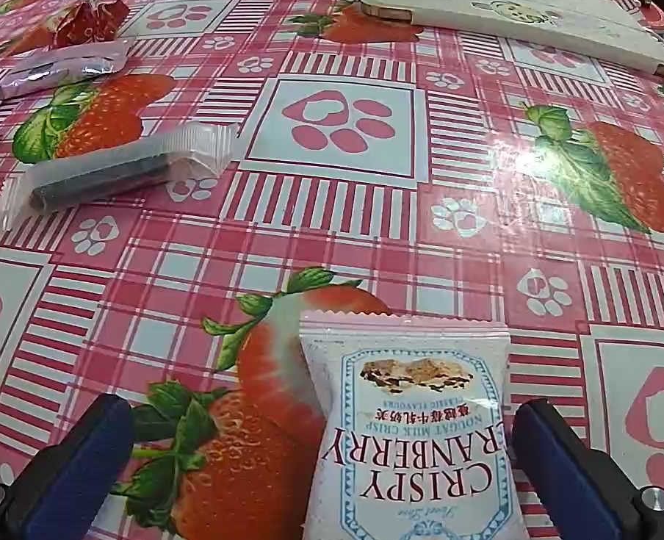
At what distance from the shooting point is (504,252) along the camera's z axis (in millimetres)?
144

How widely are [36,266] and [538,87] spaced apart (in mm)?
248

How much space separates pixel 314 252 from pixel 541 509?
0.330 ft

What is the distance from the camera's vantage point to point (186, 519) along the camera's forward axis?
0.308 ft

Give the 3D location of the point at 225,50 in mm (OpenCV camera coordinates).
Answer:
(-58, -121, 224)

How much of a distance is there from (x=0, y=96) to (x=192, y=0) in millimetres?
154

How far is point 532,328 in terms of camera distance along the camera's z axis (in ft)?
0.418

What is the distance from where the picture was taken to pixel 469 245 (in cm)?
14.6

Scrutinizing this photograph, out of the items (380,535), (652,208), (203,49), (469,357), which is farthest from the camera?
(203,49)

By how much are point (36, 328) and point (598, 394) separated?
0.175 meters

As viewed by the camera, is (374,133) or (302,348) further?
(374,133)

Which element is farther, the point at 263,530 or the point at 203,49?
the point at 203,49

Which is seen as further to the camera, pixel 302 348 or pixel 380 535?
pixel 302 348

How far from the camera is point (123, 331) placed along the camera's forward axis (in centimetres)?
12.3

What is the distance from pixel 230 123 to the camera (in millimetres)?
180

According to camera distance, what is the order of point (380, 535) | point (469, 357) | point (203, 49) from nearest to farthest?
point (380, 535) < point (469, 357) < point (203, 49)

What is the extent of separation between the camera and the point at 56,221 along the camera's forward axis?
0.489ft

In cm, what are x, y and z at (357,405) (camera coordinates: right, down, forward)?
(0.6, 2.9, 9.4)

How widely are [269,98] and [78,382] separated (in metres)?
0.142

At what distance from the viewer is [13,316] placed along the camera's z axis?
12.4 centimetres

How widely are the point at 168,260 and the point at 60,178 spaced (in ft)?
0.186

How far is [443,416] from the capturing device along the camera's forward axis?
9.2cm

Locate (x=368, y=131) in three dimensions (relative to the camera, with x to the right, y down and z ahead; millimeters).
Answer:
(15, -56, 178)
